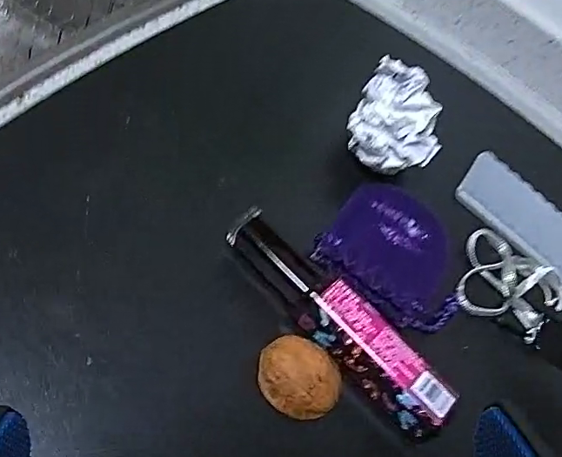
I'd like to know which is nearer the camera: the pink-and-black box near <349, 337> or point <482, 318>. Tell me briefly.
It looks like the pink-and-black box near <349, 337> is nearer.

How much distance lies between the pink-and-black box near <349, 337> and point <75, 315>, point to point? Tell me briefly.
Estimated: 11.2 centimetres.

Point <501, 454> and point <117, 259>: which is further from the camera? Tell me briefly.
Point <117, 259> is the farther one.

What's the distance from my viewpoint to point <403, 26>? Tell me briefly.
Approximately 43.2 centimetres.

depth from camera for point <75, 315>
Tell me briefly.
The camera is 20.4 centimetres from point <75, 315>.

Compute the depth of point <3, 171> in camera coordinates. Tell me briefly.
Estimated at 23.3 centimetres.

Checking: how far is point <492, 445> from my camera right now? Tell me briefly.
About 10.0 centimetres.

